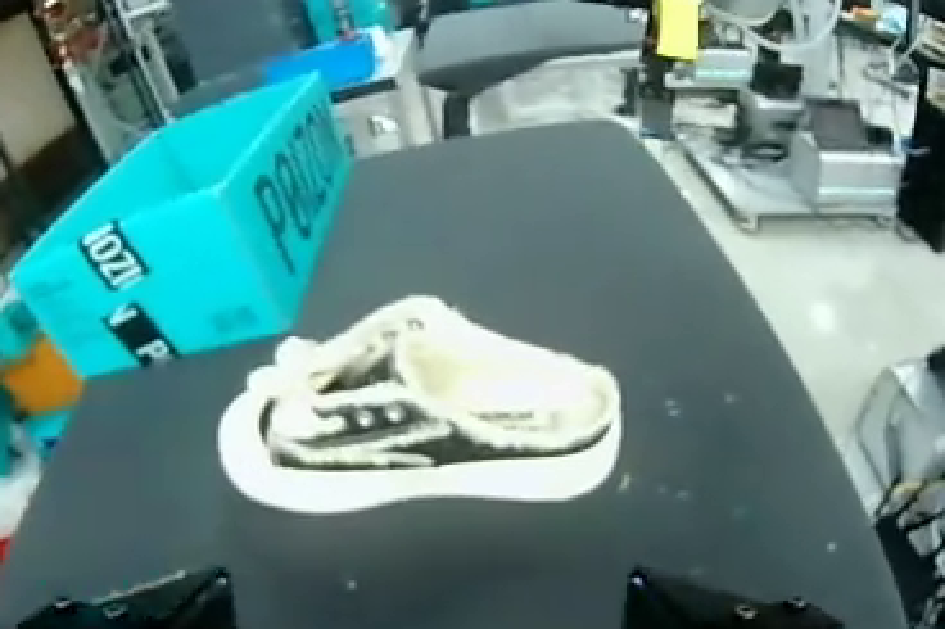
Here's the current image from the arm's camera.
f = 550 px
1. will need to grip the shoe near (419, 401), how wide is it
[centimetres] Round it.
12 centimetres
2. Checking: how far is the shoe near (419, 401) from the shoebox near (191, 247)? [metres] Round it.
0.28 metres
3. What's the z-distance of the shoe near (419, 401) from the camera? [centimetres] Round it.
27 centimetres
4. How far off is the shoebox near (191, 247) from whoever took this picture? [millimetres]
422 millimetres
